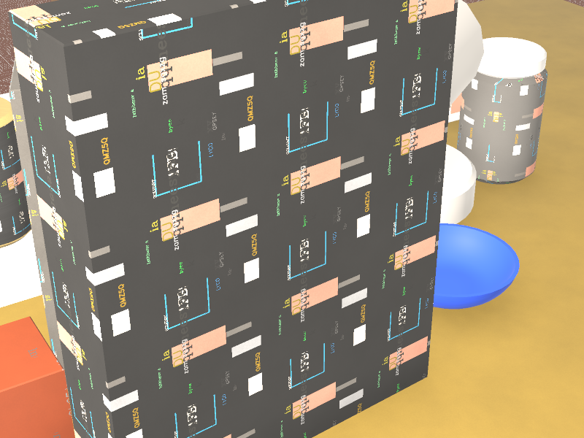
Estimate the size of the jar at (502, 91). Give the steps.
Actual size ~ 13.3 cm
Opposite edges: (491, 183), (510, 37)
Size in pixels = sqrt((510 - 491)**2 + (183 - 37)**2) = 147 px
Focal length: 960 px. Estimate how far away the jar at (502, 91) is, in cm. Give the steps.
Distance from the camera = focal length * actual size / size in pixels = 960 * 13.3 / 147 = 86.9 cm
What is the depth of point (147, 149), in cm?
43.6
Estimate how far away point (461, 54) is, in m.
0.770
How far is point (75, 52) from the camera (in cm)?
39.5
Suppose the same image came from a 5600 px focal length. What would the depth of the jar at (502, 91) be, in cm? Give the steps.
Distance from the camera = focal length * actual size / size in pixels = 5600 * 13.3 / 147 = 506.7 cm
